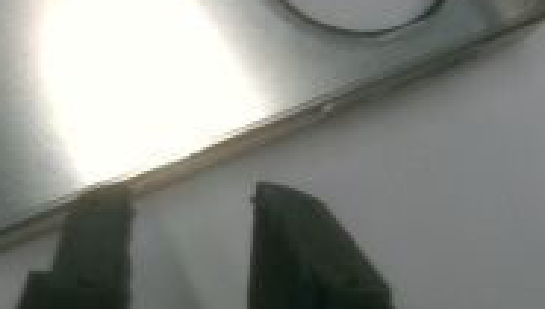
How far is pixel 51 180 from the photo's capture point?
0.132m

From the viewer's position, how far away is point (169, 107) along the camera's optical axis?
146mm

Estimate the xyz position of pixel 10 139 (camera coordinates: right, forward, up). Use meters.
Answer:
(-0.057, 0.132, 0.004)

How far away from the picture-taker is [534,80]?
7.03 inches

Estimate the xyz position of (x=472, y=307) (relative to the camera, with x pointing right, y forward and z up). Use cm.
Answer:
(4.3, 15.0, -3.4)

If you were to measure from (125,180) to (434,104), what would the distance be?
78mm

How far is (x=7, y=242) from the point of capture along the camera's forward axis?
4.88 inches

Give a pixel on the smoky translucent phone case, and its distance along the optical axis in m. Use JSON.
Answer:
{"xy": [160, 30], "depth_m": 0.153}

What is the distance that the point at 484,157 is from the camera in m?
0.166

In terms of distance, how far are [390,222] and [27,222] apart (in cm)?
8.0

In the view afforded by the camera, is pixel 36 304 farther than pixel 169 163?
No

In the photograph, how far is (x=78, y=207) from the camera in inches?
3.67

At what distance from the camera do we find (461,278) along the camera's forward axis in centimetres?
15.2

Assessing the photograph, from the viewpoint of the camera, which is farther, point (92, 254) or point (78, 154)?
point (78, 154)

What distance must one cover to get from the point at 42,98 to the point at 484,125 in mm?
106

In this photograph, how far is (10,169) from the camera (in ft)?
0.426

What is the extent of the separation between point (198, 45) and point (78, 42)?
2.9cm

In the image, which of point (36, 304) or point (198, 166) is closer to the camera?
point (36, 304)

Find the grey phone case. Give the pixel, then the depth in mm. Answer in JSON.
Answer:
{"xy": [131, 63], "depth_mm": 148}
